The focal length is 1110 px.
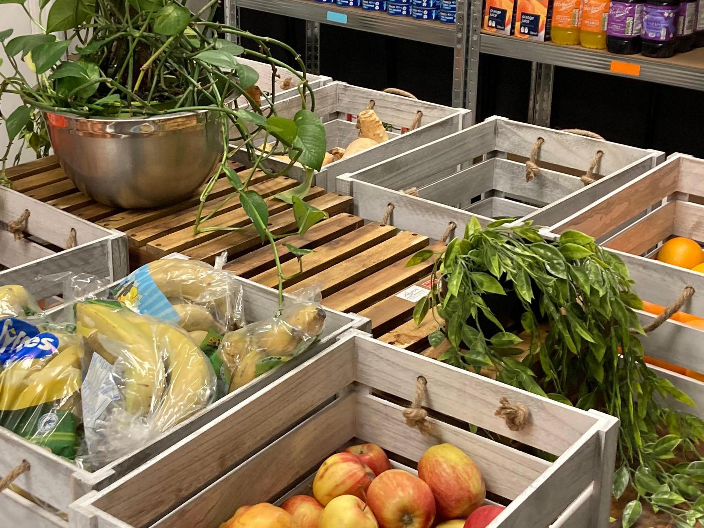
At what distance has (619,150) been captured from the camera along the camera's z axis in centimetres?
197

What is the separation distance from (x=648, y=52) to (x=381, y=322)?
1.81 m

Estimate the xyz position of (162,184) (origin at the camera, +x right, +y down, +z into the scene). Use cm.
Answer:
(-29, -12, 169)

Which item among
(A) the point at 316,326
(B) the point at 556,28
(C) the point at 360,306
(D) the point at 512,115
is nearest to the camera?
(A) the point at 316,326

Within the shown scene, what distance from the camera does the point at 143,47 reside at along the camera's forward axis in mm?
1692

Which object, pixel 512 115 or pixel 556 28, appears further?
pixel 512 115

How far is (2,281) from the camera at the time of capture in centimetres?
141

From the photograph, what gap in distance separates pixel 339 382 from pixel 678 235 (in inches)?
34.3

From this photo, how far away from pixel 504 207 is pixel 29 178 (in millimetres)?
856

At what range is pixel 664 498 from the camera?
129 centimetres

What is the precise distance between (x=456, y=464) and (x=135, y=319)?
1.23 feet

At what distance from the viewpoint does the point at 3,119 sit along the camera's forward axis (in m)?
1.76

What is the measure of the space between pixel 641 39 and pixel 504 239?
1.85 meters

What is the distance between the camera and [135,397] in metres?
1.10

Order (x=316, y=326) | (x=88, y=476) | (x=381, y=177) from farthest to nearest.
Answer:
(x=381, y=177) > (x=316, y=326) > (x=88, y=476)

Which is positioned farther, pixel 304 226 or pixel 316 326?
pixel 304 226

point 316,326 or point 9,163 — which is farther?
point 9,163

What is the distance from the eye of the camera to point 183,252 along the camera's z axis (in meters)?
1.61

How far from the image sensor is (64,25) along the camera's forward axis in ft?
5.46

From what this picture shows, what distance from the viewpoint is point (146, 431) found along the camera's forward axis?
1.08 m

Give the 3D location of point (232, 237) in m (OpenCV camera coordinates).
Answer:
(-0.18, -0.04, 1.66)

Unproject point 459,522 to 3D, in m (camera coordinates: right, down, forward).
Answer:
(0.11, 0.27, 1.15)

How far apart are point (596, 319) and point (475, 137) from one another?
2.58 feet
